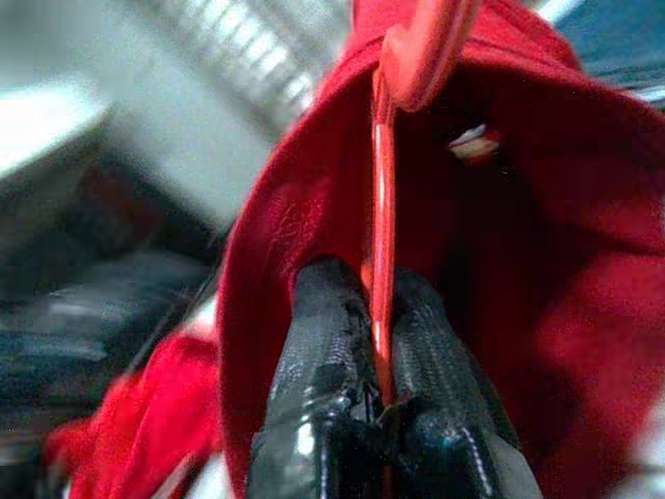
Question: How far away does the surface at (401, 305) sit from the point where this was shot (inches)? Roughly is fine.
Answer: about 3 inches

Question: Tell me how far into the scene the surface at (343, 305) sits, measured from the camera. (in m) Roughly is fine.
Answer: about 0.07 meters

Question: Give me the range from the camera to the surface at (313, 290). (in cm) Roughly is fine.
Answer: about 8 centimeters

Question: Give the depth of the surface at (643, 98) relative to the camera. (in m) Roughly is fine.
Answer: about 0.20 meters

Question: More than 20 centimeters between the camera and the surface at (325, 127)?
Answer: no

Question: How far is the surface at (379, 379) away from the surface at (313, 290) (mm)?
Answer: about 22 millimeters

